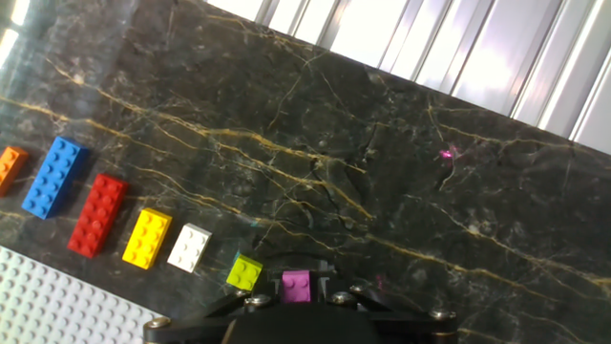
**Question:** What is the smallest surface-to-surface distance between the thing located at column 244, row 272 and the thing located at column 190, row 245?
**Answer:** ~1.9 cm

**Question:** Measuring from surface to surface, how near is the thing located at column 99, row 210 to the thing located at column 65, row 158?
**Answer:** ~1.3 cm

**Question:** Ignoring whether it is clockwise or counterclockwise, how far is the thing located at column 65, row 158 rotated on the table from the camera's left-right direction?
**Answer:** ~62 deg

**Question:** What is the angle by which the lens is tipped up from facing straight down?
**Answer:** ~1 deg

